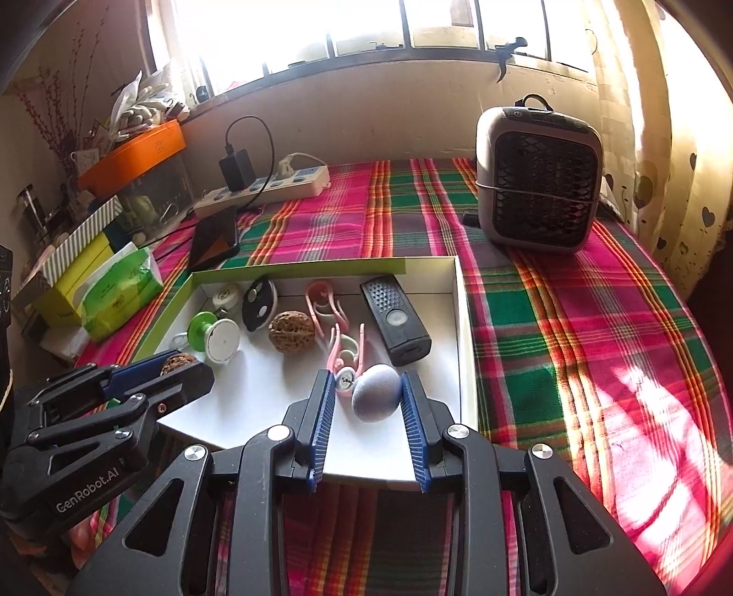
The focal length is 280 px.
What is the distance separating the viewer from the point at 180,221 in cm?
47.7

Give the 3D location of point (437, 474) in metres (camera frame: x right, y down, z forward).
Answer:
(0.020, 0.045, 0.065)

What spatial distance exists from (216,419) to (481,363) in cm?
18.4

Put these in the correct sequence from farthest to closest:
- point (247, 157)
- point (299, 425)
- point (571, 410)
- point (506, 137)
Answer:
point (247, 157) > point (506, 137) > point (571, 410) > point (299, 425)

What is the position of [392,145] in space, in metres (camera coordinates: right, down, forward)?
(0.054, -0.313, 0.478)

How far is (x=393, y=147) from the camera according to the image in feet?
1.582

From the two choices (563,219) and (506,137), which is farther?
(563,219)

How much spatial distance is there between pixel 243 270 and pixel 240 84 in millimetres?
494

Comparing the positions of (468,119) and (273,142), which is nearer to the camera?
(468,119)

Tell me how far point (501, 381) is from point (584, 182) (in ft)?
0.586

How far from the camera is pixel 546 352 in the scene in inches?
6.36

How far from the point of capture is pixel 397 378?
0.371 ft

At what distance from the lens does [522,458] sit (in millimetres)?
66

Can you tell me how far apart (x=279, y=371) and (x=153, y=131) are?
547mm

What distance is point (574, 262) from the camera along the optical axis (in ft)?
0.713

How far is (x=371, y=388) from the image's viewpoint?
0.349 feet

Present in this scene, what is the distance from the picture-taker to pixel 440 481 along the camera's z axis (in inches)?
2.53

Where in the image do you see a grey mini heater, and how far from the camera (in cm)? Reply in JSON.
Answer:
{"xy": [538, 174], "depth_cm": 18.0}
